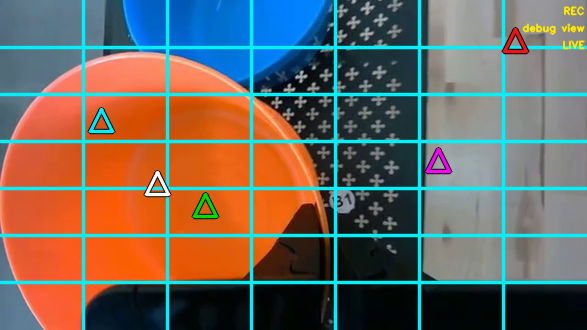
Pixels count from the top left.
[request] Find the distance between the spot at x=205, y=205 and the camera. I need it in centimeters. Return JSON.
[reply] {"value_cm": 14.0}
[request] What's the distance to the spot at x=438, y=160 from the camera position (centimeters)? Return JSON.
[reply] {"value_cm": 30.6}
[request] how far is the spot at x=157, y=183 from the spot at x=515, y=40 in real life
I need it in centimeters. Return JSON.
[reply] {"value_cm": 34.6}
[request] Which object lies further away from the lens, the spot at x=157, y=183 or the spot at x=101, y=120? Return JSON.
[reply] {"value": "spot at x=157, y=183"}
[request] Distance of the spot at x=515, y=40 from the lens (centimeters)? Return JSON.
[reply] {"value_cm": 29.0}
